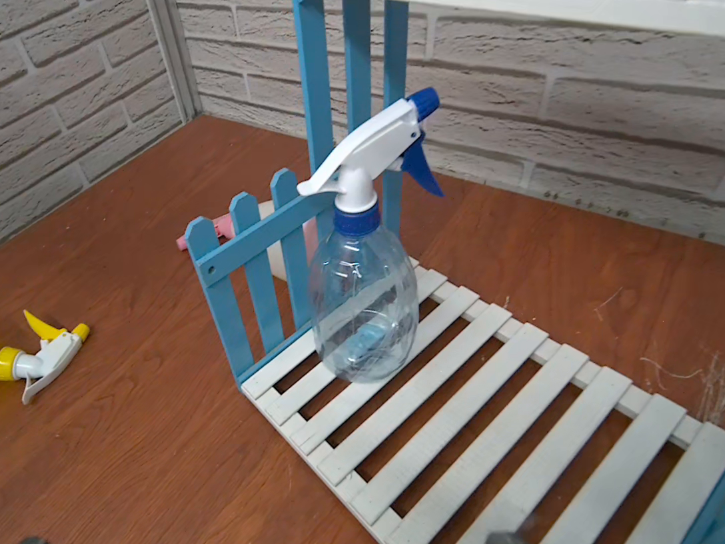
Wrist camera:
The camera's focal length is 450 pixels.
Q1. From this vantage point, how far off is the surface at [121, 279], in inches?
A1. ~19.8 inches

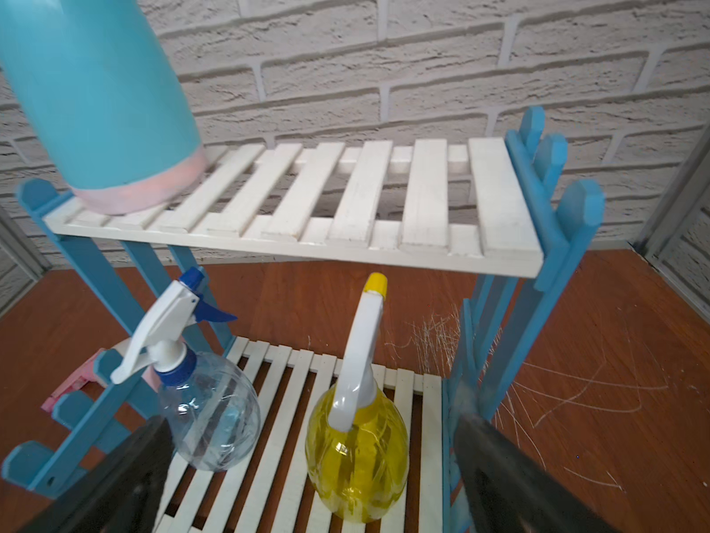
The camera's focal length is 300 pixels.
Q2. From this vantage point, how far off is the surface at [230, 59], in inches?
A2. ~15.2 inches

